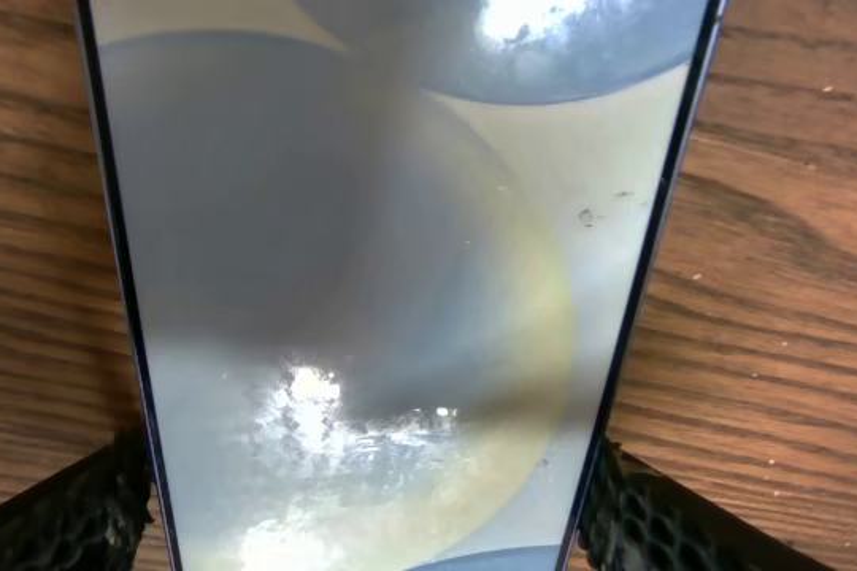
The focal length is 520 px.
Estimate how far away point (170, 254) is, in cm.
7.0
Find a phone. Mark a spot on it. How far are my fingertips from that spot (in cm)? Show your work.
Where the fingertips would meet: at (364, 468), depth ~ 9.5 cm
Phone: at (391, 164), depth ~ 6.5 cm
Ahead = object depth - fingertip depth = 6.5 - 9.5 = -3.0 cm
Right of the fingertips ~ 0.4 cm
Down from the fingertips ~ -4.9 cm
Straight-line distance = sqrt(ahead**2 + right**2 + down**2) = sqrt((-3.0)**2 + 0.4**2 + (-4.9)**2) = 5.8 cm
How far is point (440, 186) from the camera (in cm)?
6.7
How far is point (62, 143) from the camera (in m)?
0.07
